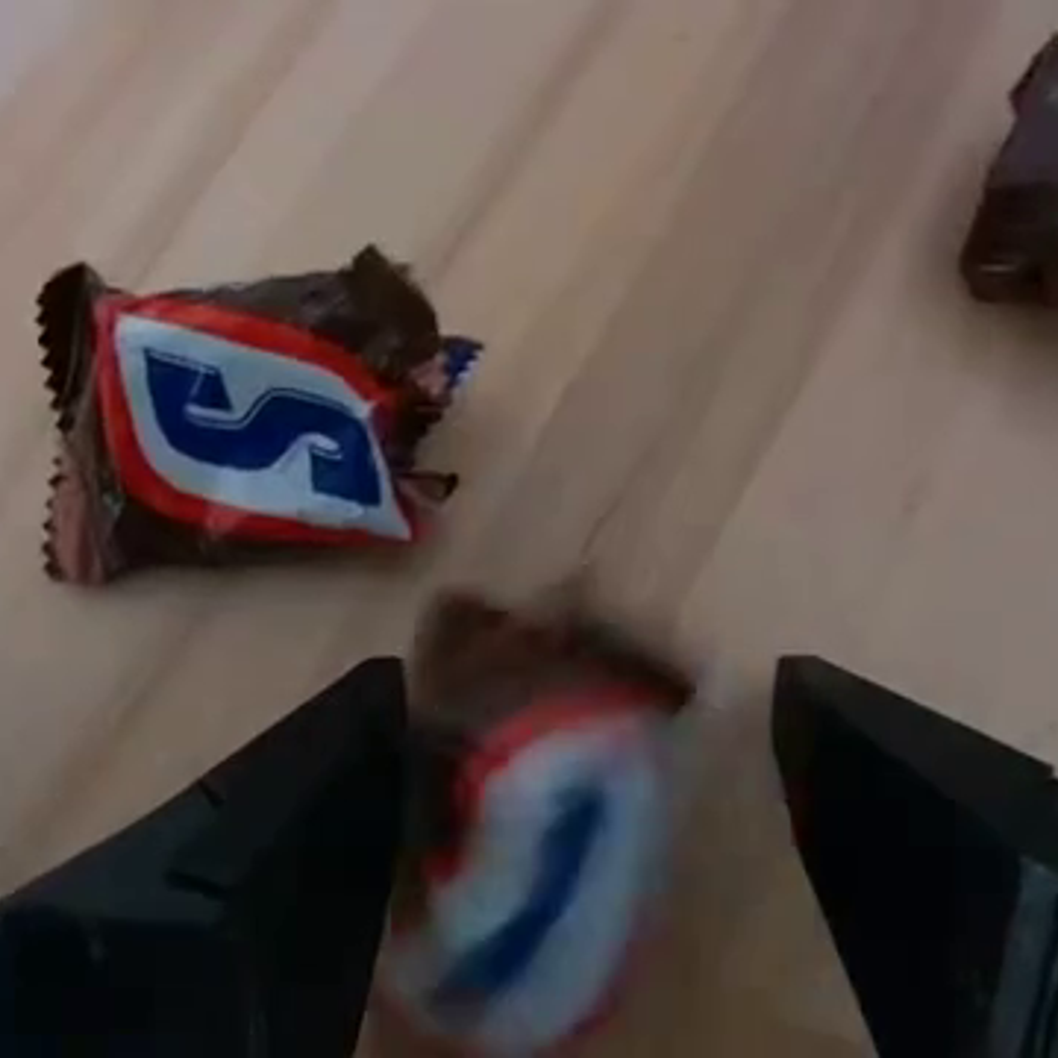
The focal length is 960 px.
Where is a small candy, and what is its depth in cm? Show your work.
Pixel: (254, 395)
Edge pixels: (58, 426), (448, 402)
Size in the image = √((448 - 58)² + (426 - 402)²) = 391 px
Physical size ≈ 4.4 cm
Depth = focal length × physical size / size in the image = 960 × 4.4 / 391 = 10.8 cm
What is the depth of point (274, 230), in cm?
12.8
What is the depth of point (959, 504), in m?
0.119
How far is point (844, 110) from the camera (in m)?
0.136
